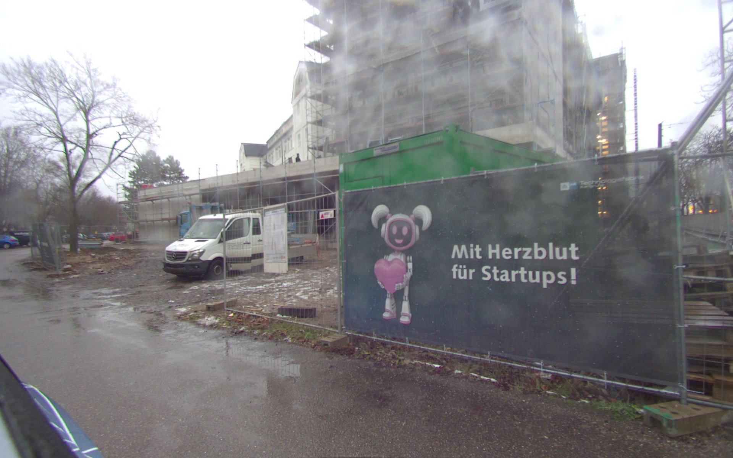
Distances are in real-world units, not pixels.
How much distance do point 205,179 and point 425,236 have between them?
32.2 m

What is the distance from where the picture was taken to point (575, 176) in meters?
8.05

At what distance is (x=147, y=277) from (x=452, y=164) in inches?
499

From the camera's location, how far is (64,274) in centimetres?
1457

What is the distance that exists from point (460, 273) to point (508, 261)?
1.73 ft

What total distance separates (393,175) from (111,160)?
2116 centimetres

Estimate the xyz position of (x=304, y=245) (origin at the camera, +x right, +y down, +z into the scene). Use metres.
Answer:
(-0.84, 0.26, 5.64)

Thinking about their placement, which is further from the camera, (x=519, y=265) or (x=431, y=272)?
(x=431, y=272)

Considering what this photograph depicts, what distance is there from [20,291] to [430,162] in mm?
12485

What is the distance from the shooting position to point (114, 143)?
20.6m

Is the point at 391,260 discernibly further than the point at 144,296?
No

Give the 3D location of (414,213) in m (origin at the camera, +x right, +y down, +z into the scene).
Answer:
(0.61, -0.16, 4.32)

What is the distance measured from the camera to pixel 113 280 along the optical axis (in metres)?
12.9

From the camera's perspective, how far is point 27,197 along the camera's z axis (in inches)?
2184

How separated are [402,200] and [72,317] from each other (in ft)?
22.9

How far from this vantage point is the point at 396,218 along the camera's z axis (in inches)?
176

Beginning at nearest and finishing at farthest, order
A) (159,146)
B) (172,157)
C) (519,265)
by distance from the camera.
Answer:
(519,265) → (159,146) → (172,157)

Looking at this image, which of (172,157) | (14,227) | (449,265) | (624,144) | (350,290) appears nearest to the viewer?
(449,265)

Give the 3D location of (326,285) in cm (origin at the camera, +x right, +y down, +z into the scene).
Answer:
(-98, 158, 1075)

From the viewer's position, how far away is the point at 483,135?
5521mm

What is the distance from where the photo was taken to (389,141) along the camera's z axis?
597 centimetres

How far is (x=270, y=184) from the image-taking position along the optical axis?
98.2ft

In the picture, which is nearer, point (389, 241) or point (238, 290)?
point (389, 241)
